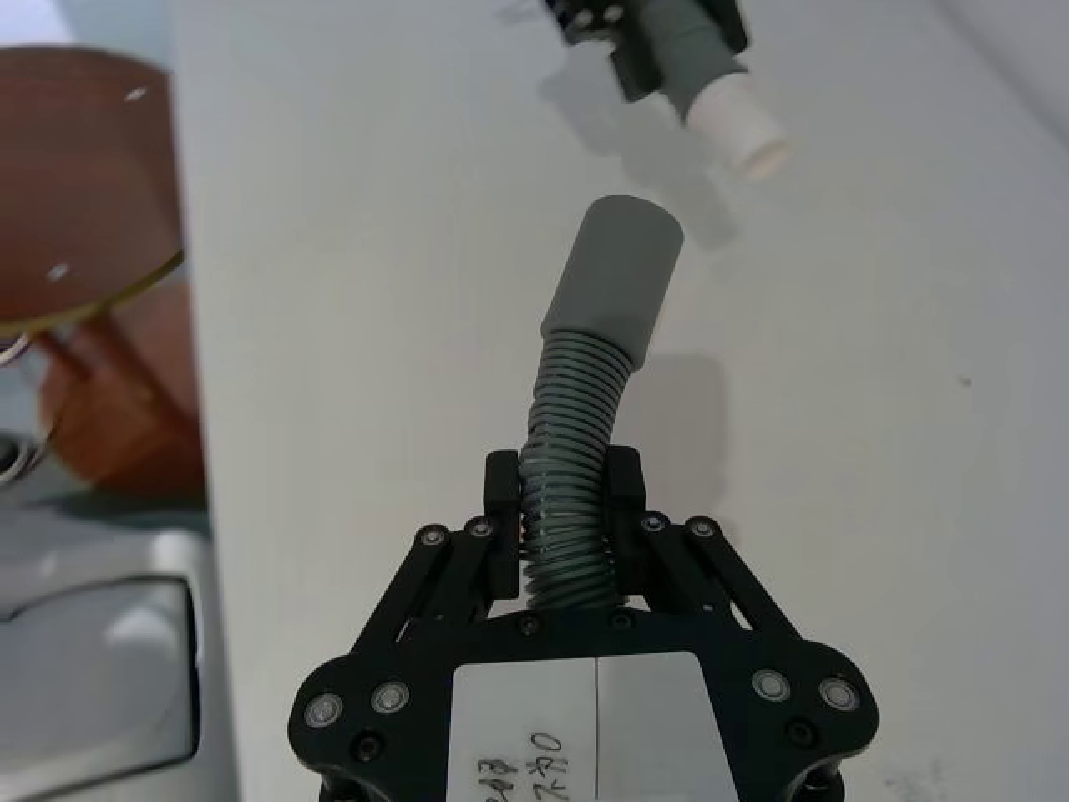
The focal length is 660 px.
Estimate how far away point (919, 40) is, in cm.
40.1
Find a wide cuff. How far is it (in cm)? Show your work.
Location: (615, 278)
Endpoints: (567, 260), (665, 294)
Span in the image = √((665 − 567)² + (294 − 260)²) = 104 px
Real span ≈ 2.7 cm
Distance = focal length × real span / span in the image = 660 × 2.7 / 104 = 17.1 cm
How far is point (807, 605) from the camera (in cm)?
24.5
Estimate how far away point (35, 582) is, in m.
0.49
